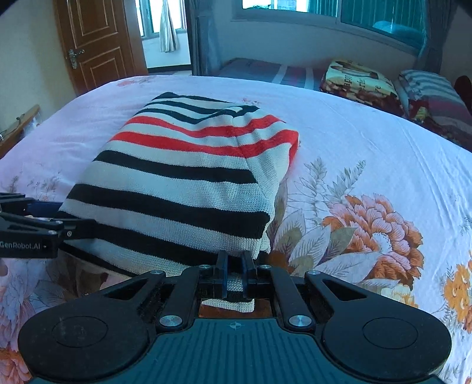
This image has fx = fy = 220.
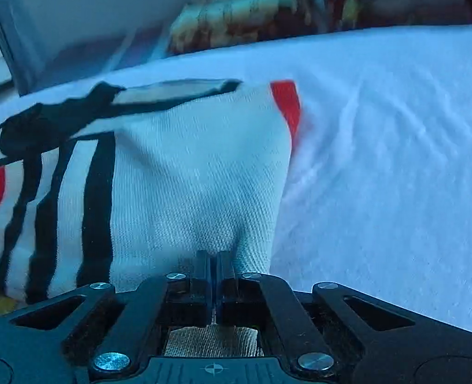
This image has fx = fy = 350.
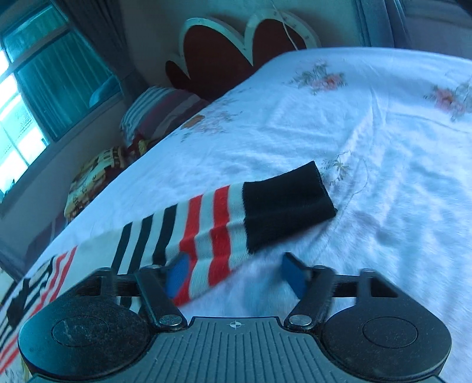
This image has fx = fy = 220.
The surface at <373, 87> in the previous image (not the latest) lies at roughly 271 mm from the camera.
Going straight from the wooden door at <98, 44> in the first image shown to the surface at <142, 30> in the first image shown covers 1971 mm.
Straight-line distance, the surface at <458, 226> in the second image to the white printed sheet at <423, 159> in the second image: 56 mm.
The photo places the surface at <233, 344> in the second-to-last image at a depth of 127 mm.
